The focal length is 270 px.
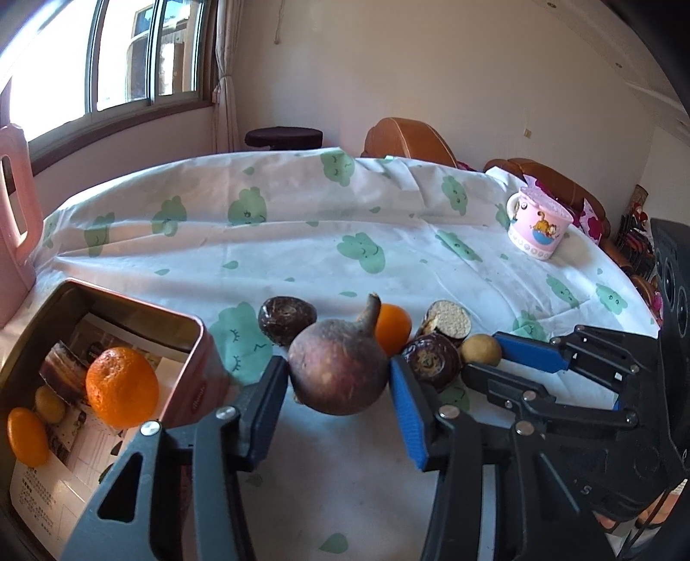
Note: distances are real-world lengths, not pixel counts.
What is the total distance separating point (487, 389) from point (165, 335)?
0.613ft

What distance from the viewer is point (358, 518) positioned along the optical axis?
3.60 inches

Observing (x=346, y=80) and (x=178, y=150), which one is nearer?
(x=178, y=150)

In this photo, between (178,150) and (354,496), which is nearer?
(354,496)

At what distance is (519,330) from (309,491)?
20.7 cm

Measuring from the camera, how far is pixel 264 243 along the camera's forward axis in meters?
0.244

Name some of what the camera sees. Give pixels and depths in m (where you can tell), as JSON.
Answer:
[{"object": "dark wrinkled round fruit", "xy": [287, 319], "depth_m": 0.154}, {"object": "rectangular pink metal tin", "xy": [203, 345], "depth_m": 0.106}, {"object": "small yellowish fruit", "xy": [50, 404]}, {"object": "curved stem", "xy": [370, 313], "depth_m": 0.129}]

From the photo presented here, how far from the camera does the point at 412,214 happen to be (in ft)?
1.045

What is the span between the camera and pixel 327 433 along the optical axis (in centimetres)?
12.5

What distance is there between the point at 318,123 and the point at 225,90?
86.2 centimetres

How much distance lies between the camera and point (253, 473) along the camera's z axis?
103 millimetres

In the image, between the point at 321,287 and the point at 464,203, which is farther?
the point at 464,203

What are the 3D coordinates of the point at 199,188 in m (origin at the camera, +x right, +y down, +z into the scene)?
(-0.158, -0.121, 0.254)

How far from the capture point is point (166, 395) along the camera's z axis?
12.1cm

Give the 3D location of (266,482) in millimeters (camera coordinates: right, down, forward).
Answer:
(-35, 91, 101)

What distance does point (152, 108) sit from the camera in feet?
3.209

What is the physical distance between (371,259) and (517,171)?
246.0cm

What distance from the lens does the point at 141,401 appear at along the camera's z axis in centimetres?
9.7
